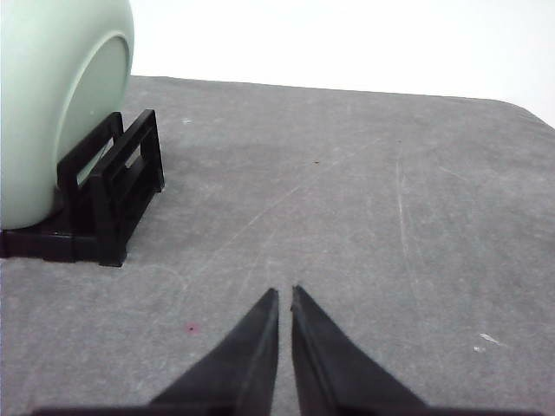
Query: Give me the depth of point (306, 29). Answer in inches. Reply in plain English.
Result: It's 25.2 in away.
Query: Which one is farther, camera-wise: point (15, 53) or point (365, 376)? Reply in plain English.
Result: Point (15, 53) is the farther one.
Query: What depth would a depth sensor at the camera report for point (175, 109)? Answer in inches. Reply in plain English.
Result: It's 21.7 in away.
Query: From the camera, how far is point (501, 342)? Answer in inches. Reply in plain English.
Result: Its depth is about 10.1 in.
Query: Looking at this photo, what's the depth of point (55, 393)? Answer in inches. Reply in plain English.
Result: That's 8.2 in.
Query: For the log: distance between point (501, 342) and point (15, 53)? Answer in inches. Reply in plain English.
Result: Around 12.8 in.
